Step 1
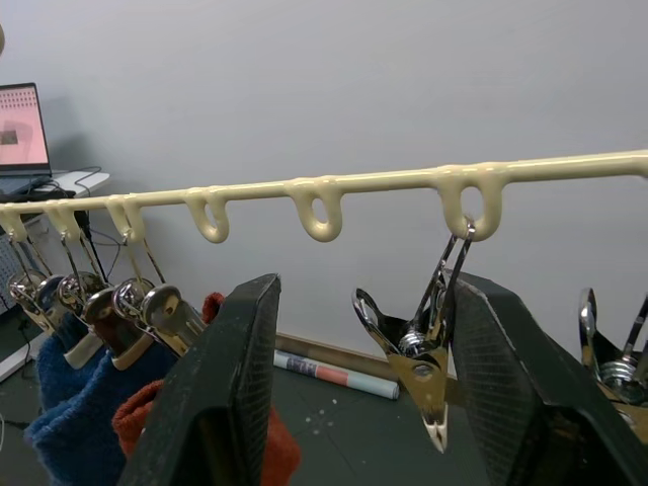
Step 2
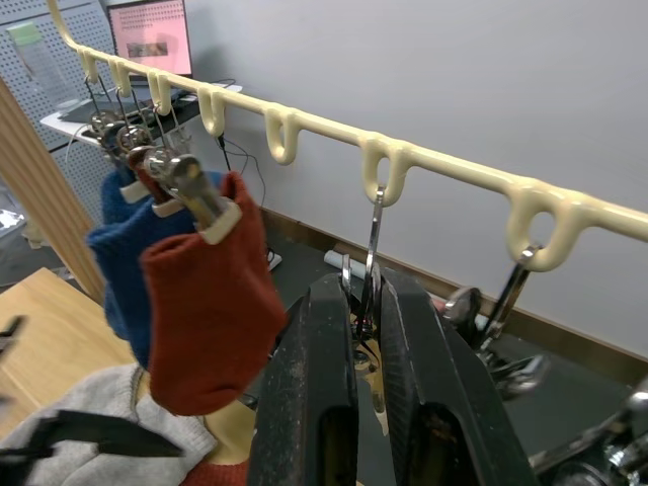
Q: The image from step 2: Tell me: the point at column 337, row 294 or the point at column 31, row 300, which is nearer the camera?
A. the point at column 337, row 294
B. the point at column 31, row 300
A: A.
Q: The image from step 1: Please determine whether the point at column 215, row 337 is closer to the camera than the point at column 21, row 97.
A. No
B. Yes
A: B.
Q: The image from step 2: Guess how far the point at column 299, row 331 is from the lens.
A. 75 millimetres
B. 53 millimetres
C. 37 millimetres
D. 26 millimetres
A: A.
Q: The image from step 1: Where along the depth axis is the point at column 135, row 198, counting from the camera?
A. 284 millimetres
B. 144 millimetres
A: B.
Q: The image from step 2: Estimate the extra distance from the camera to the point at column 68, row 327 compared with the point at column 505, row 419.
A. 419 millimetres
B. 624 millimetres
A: A.
